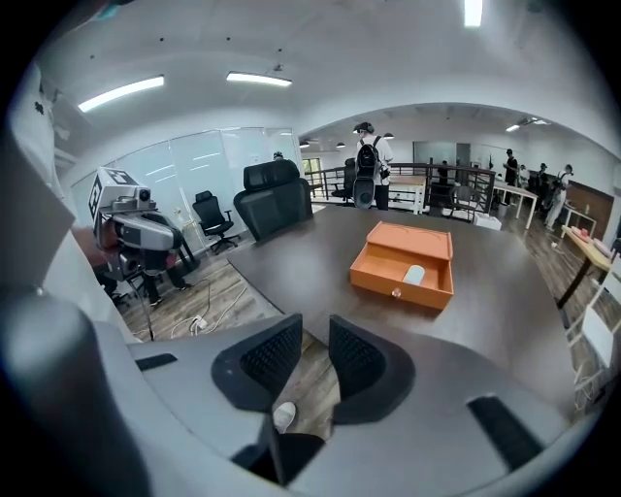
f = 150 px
Less than 0.52 metres from the camera: is that where the box at column 406, row 264 is? Yes or no?
Yes
Which is at less depth: the surface at column 261, row 140 or the surface at column 286, row 259?
The surface at column 286, row 259
Could you estimate how far the surface at column 337, row 132 is from the camera? Measure in m.
4.19 metres
Distance between the surface at column 224, row 215 and the box at column 406, row 264 please
Measure in m.
3.45 metres
Out of the surface at column 224, row 215 and the surface at column 222, row 264, which one is the farther away?
The surface at column 224, row 215
